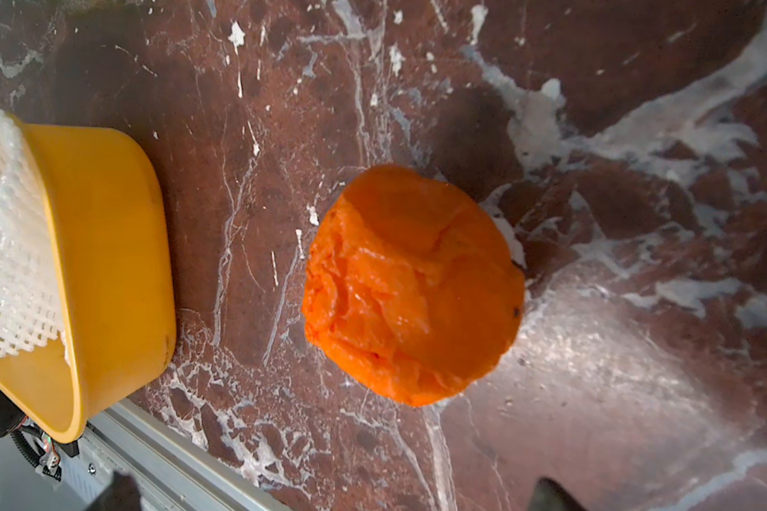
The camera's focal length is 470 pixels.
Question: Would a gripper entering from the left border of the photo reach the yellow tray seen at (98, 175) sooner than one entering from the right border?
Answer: Yes.

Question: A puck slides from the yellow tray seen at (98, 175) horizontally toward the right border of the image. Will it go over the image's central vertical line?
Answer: Yes.

